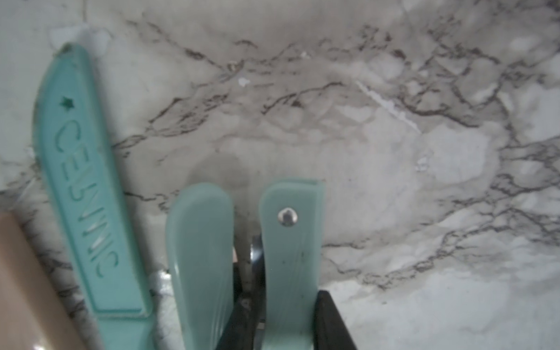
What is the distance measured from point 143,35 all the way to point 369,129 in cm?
8.1

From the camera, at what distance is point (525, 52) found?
0.09 m

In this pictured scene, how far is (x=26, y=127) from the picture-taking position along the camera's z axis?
7.2cm

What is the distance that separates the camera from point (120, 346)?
88mm

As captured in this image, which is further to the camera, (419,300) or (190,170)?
(419,300)

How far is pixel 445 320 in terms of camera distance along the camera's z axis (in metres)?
0.12

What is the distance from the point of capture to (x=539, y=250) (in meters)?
0.12

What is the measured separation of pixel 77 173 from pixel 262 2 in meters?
0.08

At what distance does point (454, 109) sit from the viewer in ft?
0.31

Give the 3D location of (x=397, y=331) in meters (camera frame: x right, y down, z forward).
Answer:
(0.059, 0.074, 0.120)

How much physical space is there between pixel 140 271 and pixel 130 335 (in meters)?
0.02

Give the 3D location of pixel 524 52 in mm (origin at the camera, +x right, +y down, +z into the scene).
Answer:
(95, -45, 92)

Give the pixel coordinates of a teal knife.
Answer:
(290, 251)

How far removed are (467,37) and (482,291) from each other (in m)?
0.12

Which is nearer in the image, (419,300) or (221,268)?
(221,268)

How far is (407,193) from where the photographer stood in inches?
3.94

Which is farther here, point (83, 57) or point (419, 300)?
point (419, 300)

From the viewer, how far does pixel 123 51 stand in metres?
0.07
